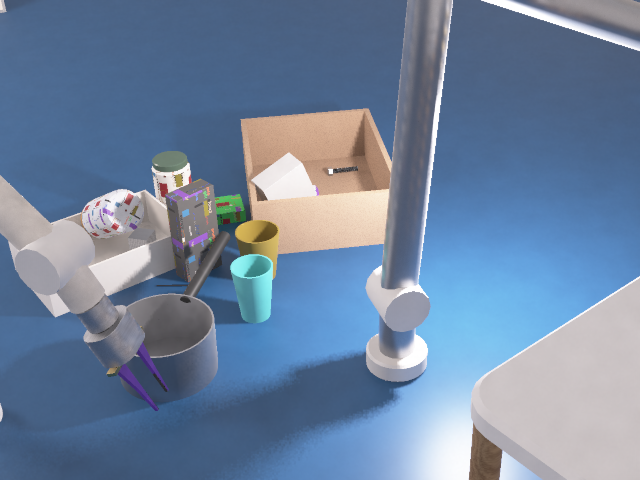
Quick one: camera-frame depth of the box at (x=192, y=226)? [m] roughly 1.67 metres
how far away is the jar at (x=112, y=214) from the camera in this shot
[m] roughly 1.68 metres
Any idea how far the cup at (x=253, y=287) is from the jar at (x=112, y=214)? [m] roughly 0.34 metres
